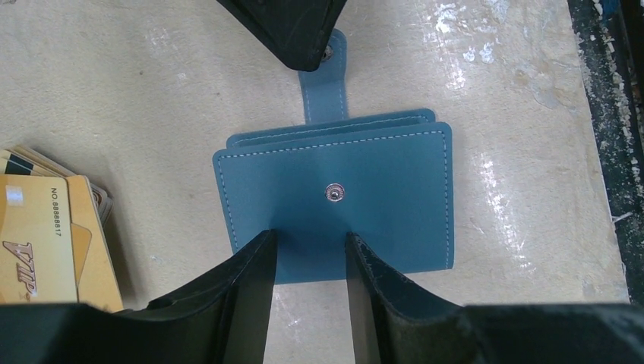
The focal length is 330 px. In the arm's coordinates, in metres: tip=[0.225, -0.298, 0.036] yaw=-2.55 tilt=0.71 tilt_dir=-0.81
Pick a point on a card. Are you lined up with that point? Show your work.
Card: pixel (36, 255)
Going straight down, the gripper lands at: (311, 235)
Error right in the image ≈ -0.142 m
Error up in the image ≈ -0.016 m
Image right, in the arm's axes = (cos(yaw), sin(yaw)) = (cos(-2.55), sin(-2.55)) = (-0.830, -0.558)
Image up, in the arm's axes = (-sin(yaw), cos(yaw)) = (0.558, -0.830)
Move = error right × image right + error up × image up = -0.142 × (-0.830, -0.558) + (-0.016) × (0.558, -0.830) = (0.109, 0.093) m
Goal = tip + move = (0.225, -0.298) + (0.109, 0.093) = (0.334, -0.205) m
Distance to move = √(0.109² + 0.093²) = 0.143 m
Lined up (within 0.02 m)? 0.143 ≥ 0.02, so no
